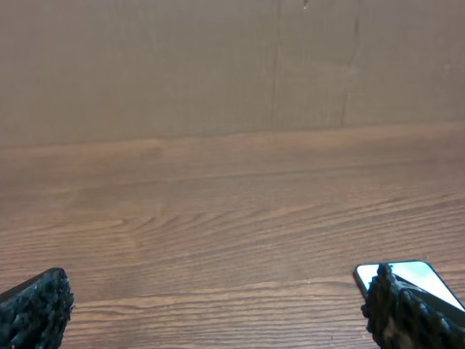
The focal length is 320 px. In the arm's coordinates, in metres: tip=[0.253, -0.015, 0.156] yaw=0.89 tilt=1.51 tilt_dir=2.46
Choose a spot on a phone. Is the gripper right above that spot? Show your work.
Phone: pixel (415, 270)
Spot straight below the gripper: below the image
Offset right in the image ~ 0.181 m
Offset up in the image ~ 0.149 m
Image right, in the arm's axes = (cos(yaw), sin(yaw)) = (cos(0.89), sin(0.89)) = (0.629, 0.777)
Image up, in the arm's axes = (-sin(yaw), cos(yaw)) = (-0.777, 0.629)
Move = offset right * image right + offset up * image up = 0.181 * (0.629, 0.777) + 0.149 * (-0.777, 0.629) = (-0.002, 0.234) m
New position = tip + move = (0.253, -0.015) + (-0.002, 0.234) = (0.251, 0.219) m
Distance to move = sqrt((-0.002)**2 + 0.234**2) = 0.234 m
Lined up (within 0.02 m)? 0.234 >= 0.02, so no
